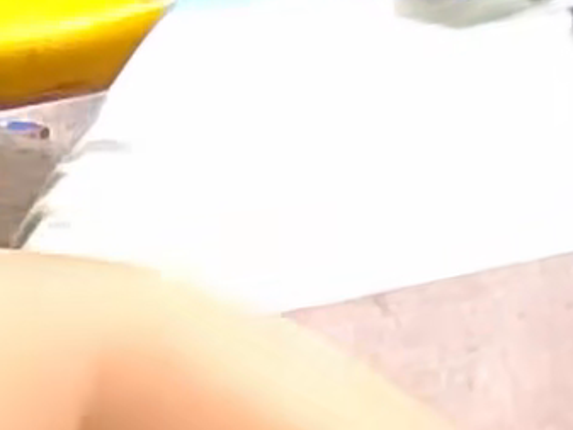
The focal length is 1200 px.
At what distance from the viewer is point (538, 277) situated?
0.352 metres

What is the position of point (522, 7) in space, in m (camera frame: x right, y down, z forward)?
(0.089, -0.078, 0.453)

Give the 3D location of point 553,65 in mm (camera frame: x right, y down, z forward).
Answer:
(96, -54, 433)

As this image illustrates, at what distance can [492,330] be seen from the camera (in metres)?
0.338

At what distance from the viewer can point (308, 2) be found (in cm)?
45.1

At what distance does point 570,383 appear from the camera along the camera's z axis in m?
0.326

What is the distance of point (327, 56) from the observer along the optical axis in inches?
17.57

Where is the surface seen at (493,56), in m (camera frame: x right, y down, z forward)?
(0.076, -0.058, 0.441)

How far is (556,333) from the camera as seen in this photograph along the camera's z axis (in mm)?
338

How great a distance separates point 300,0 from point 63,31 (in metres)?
0.670

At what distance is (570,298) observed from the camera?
34.8cm

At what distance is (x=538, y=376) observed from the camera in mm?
327

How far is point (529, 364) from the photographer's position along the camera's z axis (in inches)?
12.98
